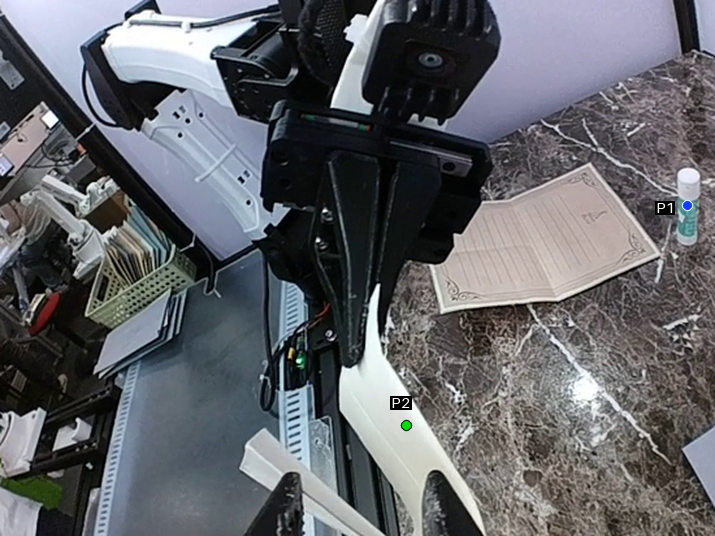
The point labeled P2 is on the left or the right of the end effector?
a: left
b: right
b: right
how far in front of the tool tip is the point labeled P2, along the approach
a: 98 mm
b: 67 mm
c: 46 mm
c: 46 mm
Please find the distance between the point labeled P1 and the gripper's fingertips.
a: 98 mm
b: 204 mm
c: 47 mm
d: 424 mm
d: 424 mm
